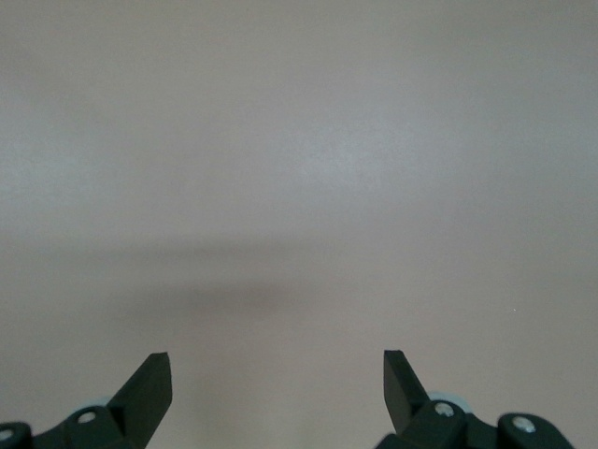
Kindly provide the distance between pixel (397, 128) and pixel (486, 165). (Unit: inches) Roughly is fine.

The real-world distance between pixel (397, 128) and pixel (486, 165) is approximately 6 in.

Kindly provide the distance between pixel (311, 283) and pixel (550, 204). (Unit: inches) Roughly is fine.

The real-world distance between pixel (311, 283) and pixel (550, 204) is approximately 17 in.

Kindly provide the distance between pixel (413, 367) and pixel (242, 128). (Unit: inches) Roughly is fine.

The real-world distance between pixel (413, 367) and pixel (242, 128) is approximately 20 in.

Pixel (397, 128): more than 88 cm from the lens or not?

no

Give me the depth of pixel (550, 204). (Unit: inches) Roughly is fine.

In this image, the depth of pixel (550, 204) is roughly 24 in.

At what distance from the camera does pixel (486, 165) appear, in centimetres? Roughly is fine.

Pixel (486, 165) sits 61 cm from the camera.

